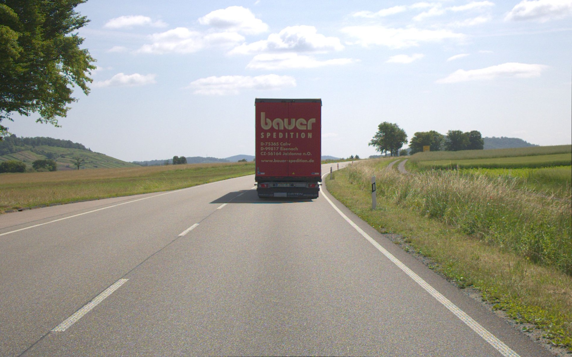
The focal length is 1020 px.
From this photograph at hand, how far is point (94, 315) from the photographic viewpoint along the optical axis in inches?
401

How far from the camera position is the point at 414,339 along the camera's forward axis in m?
8.91

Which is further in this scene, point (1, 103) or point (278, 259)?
point (1, 103)

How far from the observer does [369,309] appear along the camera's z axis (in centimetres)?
1064

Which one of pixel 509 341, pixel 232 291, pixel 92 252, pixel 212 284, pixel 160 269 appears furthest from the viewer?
pixel 92 252

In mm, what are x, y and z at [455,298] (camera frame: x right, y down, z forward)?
(1937, 1395, 11567)

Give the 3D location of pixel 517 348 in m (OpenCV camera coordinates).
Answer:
(1.95, 1.44, 8.53)

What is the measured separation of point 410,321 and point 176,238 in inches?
431

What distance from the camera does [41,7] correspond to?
31.7m

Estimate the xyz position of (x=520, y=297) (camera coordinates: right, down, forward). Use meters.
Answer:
(2.64, 1.36, 11.40)

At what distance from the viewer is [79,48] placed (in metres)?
37.0

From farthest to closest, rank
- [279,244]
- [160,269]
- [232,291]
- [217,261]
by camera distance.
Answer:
[279,244] → [217,261] → [160,269] → [232,291]

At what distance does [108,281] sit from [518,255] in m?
7.78

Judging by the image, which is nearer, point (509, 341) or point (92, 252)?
point (509, 341)

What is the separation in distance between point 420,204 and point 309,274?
19.1 m

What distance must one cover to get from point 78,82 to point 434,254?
28.1m

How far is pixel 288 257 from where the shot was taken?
1624cm

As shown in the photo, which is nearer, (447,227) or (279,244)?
(279,244)

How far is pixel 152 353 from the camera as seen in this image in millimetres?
8041

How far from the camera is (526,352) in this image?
8282 mm

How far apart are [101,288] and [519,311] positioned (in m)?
4.96

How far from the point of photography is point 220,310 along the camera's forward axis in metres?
10.6

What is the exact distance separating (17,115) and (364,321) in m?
33.7
